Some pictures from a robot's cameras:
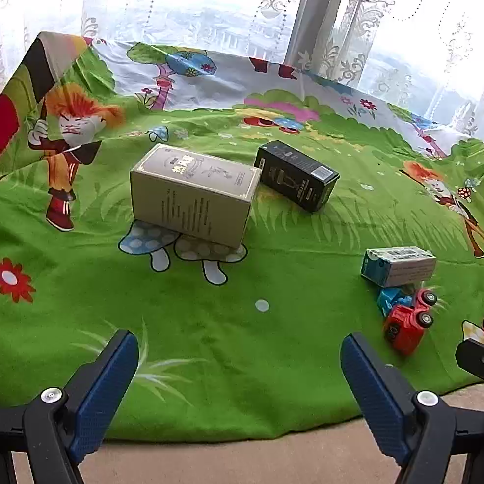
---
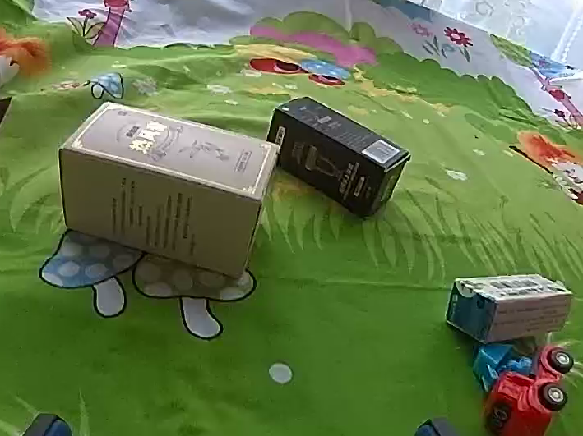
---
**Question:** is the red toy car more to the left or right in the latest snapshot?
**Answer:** Right.

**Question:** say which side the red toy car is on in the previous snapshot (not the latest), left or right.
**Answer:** Right.

